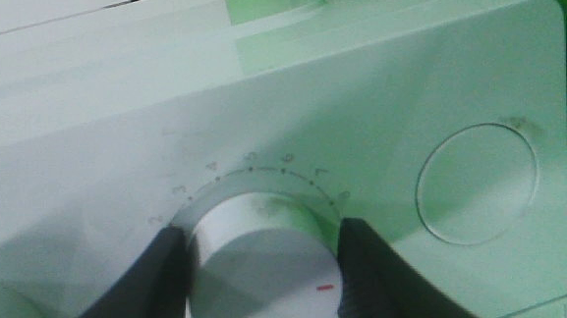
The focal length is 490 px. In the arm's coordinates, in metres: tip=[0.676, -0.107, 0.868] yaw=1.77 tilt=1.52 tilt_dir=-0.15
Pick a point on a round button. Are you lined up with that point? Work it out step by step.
Round button: pixel (477, 183)
Where the gripper would land if lowered vertically: (253, 262)
Error right in the picture ≈ -0.009 m (measured in the arm's xy plane; from this camera angle, the point appears right of the landing spot)
Error up in the picture ≈ -0.008 m (measured in the arm's xy plane; from this camera angle, the point appears above the landing spot)
Picture right, in the arm's axes = (cos(yaw), sin(yaw)) = (cos(1.77), sin(1.77)) = (-0.198, 0.980)
Picture up, in the arm's axes = (-sin(yaw), cos(yaw)) = (-0.980, -0.198)
Move = error right * picture right + error up * picture up = -0.009 * (-0.198, 0.980) + (-0.008) * (-0.980, -0.198) = (0.010, -0.007) m
Goal = tip + move = (0.676, -0.107) + (0.010, -0.007) = (0.686, -0.114) m
Length of the move = sqrt(0.010^2 + (-0.007)^2) = 0.012 m
Lined up (within 0.02 m)? 0.012 < 0.02, so yes
